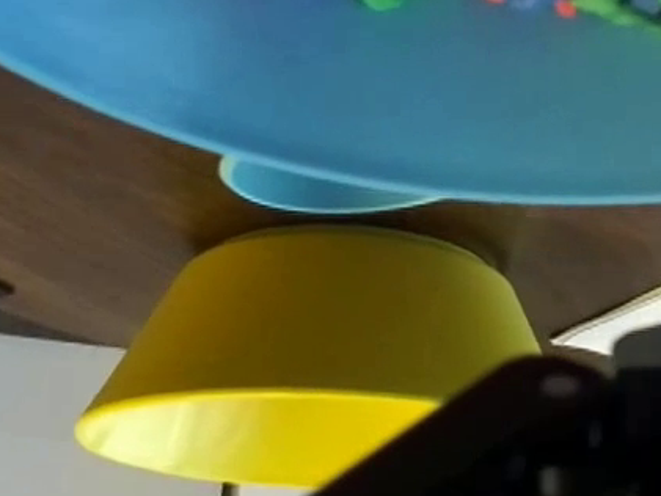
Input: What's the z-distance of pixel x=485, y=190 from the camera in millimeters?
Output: 195
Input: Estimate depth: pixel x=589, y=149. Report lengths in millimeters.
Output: 192
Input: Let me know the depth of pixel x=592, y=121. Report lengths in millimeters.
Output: 191
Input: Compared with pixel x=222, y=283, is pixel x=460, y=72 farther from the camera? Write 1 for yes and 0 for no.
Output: 0
